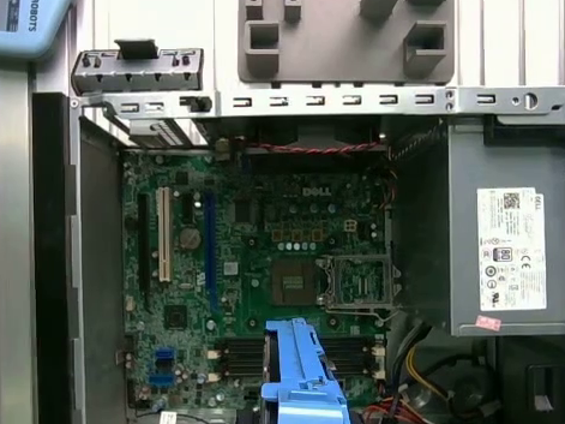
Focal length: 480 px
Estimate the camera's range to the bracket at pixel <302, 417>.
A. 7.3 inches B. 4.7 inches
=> B
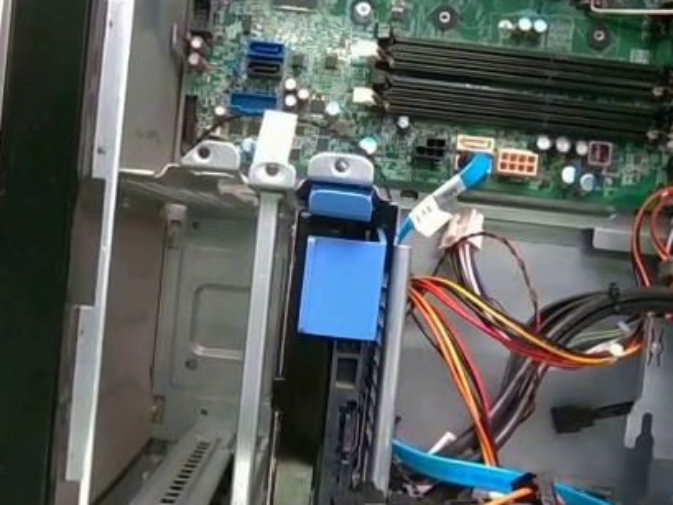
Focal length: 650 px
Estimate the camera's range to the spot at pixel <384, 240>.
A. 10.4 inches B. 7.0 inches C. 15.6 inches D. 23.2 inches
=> B
